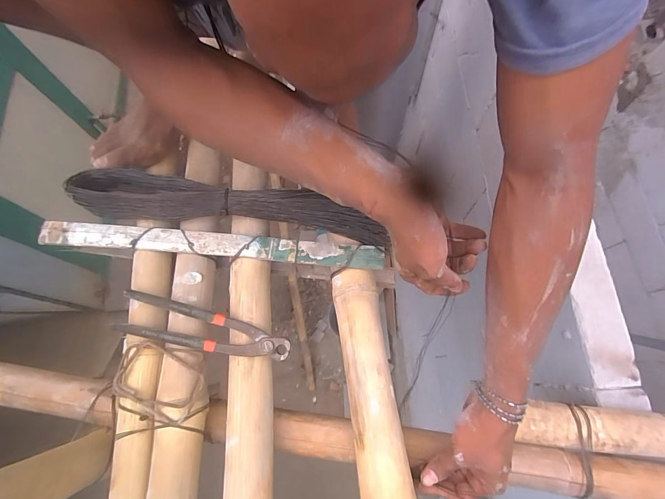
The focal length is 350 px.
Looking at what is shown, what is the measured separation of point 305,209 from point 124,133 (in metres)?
0.28

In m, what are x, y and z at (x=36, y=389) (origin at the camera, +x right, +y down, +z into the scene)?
(-0.382, 0.181, 0.458)

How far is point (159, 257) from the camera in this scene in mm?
485

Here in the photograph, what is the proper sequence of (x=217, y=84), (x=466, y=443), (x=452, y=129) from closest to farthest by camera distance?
(x=217, y=84) → (x=466, y=443) → (x=452, y=129)

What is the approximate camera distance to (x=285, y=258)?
1.552ft

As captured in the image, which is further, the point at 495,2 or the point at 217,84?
the point at 217,84

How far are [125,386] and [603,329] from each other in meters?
0.68

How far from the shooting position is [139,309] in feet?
1.50

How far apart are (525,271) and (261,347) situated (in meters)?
0.29

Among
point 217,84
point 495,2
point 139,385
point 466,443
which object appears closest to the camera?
point 495,2

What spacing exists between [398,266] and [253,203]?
0.724 feet

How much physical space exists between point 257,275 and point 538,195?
332mm

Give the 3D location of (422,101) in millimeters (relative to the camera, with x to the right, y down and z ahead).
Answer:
(349, -575, 1376)

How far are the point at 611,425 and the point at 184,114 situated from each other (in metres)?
0.62

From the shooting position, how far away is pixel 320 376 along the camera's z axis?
254.2 centimetres

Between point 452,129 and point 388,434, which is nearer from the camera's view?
point 388,434

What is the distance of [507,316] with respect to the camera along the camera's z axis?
1.138ft

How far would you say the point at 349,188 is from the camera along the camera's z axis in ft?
1.09

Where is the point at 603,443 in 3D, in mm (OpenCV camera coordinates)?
(349, 250, 457)

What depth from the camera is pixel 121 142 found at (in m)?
0.50

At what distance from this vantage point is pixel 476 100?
0.88 meters

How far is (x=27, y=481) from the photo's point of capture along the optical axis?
325mm

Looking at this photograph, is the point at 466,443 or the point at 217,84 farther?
the point at 466,443
